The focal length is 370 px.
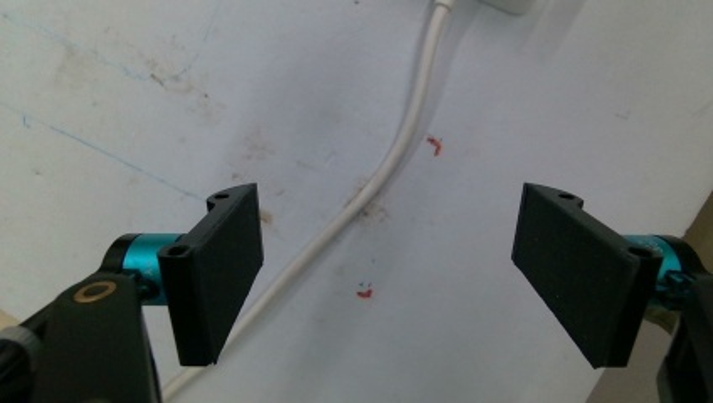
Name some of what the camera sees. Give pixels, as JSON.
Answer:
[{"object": "white cable", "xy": [396, 151]}]

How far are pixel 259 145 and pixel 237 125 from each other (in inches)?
0.71

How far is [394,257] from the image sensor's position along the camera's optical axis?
8.53 inches

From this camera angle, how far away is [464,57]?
0.204 metres

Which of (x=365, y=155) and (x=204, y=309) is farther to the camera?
(x=365, y=155)

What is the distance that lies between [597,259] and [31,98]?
1.023ft

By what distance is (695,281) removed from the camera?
0.070 metres

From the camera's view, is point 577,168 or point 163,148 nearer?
point 577,168

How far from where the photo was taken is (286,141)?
218 mm

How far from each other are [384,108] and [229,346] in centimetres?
17.7

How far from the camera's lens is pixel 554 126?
0.202 meters

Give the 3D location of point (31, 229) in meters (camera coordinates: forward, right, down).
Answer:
(0.240, -0.216, 0.018)

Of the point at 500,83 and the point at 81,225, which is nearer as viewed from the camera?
the point at 500,83

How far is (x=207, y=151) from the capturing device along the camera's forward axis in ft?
0.731

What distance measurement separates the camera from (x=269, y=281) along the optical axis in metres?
0.226

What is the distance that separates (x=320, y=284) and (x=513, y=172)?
13.1 cm

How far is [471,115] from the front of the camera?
0.206 metres

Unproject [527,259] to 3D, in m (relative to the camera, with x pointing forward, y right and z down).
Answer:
(0.109, 0.051, 0.017)
